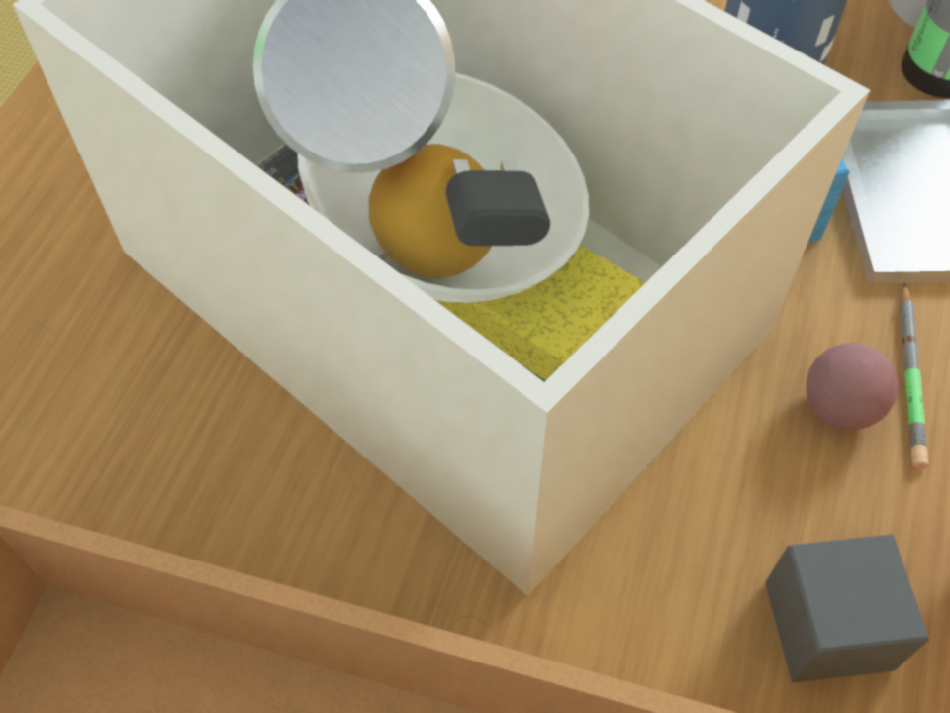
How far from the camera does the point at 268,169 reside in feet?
1.78

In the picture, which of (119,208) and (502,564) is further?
(119,208)

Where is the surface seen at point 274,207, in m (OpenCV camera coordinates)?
(-0.075, -0.056, 0.399)

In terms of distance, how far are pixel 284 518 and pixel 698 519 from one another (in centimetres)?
19.8

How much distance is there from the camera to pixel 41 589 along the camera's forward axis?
48.7 cm

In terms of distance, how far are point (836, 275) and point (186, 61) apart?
0.36 meters

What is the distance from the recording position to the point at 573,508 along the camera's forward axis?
458 millimetres

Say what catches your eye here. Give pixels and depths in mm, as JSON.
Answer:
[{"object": "can", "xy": [354, 79], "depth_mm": 447}, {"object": "pen", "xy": [913, 382], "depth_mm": 544}]

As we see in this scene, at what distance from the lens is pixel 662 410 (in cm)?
48.0

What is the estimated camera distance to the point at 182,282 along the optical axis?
55.7cm

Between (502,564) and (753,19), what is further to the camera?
(753,19)

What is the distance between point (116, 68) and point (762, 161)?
282mm

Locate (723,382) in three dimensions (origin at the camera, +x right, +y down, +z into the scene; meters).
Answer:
(0.129, 0.014, 0.553)

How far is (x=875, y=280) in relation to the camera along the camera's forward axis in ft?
1.92

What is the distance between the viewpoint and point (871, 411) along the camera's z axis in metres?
0.51

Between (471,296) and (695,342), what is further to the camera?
(471,296)

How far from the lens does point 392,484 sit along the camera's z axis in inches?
20.55

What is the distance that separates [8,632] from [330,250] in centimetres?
23.4
